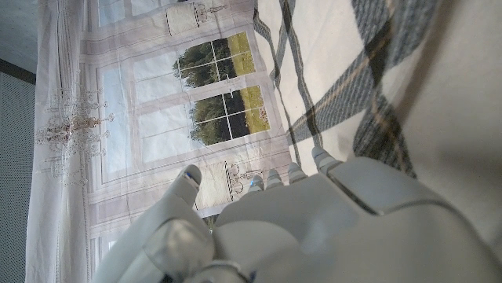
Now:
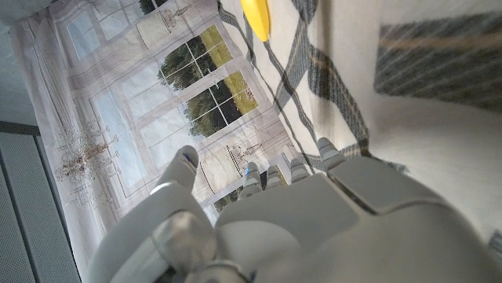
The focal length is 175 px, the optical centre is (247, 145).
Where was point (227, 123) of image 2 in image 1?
[232, 137]
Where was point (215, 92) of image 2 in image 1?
[227, 100]
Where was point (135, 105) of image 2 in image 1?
[140, 89]
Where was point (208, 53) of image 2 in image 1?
[231, 58]
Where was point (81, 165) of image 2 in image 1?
[66, 134]
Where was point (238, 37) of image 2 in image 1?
[267, 51]
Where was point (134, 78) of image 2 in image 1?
[148, 61]
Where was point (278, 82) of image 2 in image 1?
[301, 114]
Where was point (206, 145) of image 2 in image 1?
[203, 153]
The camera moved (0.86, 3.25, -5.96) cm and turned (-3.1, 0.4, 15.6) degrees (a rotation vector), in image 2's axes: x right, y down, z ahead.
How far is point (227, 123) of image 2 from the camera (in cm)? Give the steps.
In image 1: (232, 137)
Lens distortion: small
Without the rotation = (232, 137) rotated by (3.1, -0.4, -15.6) degrees = (228, 132)
Disparity in y = 132 - 123 = 9 px, too small to triangulate
Depth by eye: about 60.5 cm
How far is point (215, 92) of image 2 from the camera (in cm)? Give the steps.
In image 1: (227, 100)
Lens distortion: small
Without the rotation = (227, 100) rotated by (3.1, -0.4, -15.6) degrees = (213, 97)
Disparity in y = 97 - 92 = 5 px, too small to triangulate
Depth by eye: about 62.4 cm
